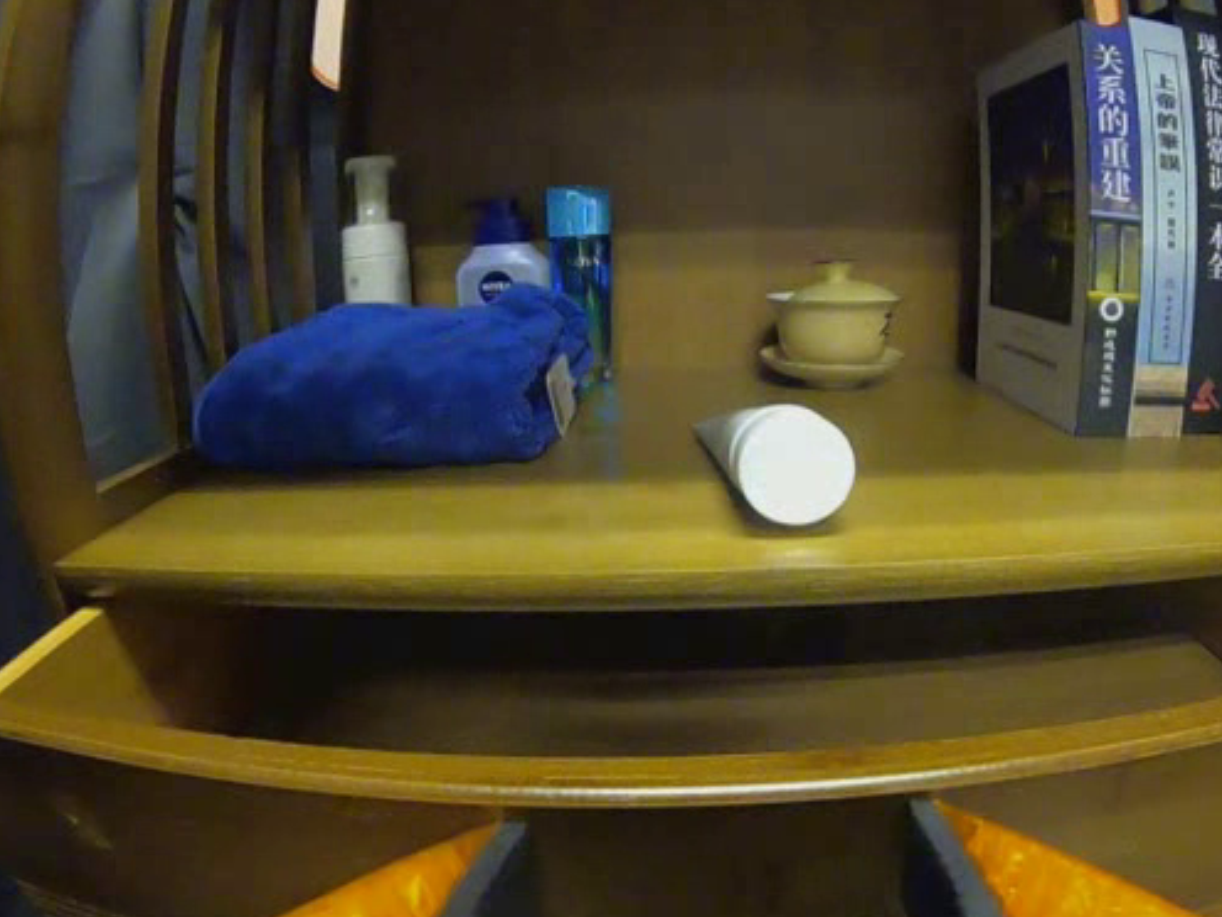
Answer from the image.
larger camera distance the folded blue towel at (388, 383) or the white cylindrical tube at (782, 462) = folded blue towel
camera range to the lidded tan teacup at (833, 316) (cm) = 46
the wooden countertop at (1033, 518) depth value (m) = 0.27
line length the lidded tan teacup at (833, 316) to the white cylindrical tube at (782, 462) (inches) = 10
